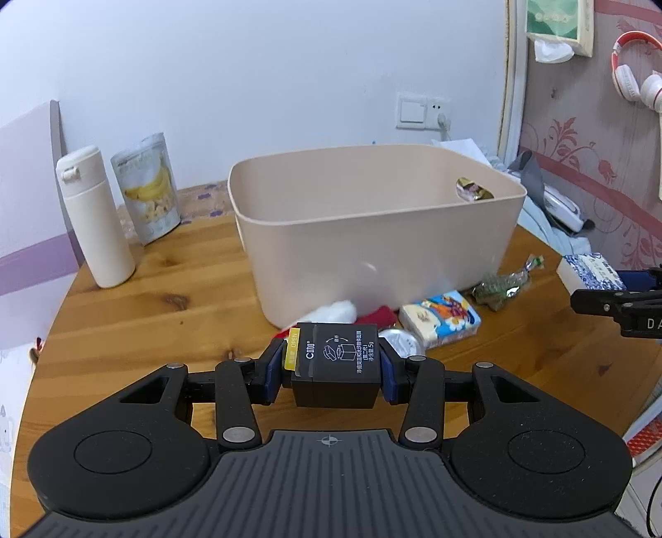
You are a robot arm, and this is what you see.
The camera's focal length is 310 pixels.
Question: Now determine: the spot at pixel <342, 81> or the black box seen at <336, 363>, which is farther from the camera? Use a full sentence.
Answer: Of the spot at pixel <342, 81> and the black box seen at <336, 363>, the camera is farther from the spot at pixel <342, 81>.

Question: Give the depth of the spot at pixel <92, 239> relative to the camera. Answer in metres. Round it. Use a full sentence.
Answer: The range from the camera to the spot at pixel <92, 239> is 0.29 m.

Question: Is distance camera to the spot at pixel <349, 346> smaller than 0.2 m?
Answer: Yep

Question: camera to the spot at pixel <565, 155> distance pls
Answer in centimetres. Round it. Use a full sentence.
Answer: In camera coordinates, the spot at pixel <565, 155> has a depth of 61 cm.

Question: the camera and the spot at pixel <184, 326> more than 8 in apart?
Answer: Yep

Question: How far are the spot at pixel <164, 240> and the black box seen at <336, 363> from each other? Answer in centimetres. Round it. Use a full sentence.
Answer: The distance separating the spot at pixel <164, 240> and the black box seen at <336, 363> is roughly 41 cm.

